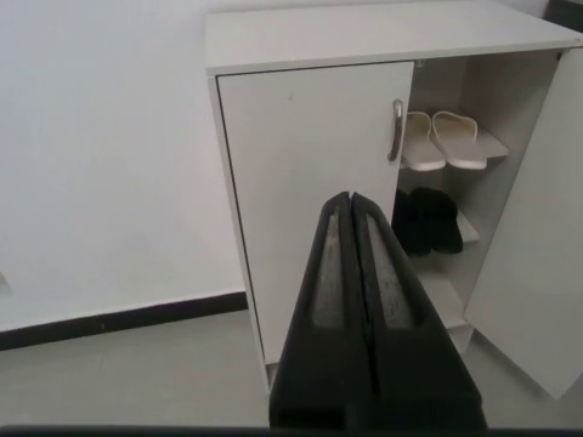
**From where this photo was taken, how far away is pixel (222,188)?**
Around 82 cm.

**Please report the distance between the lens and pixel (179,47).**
I'd say 65 cm.

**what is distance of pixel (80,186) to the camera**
Roughly 77 cm.

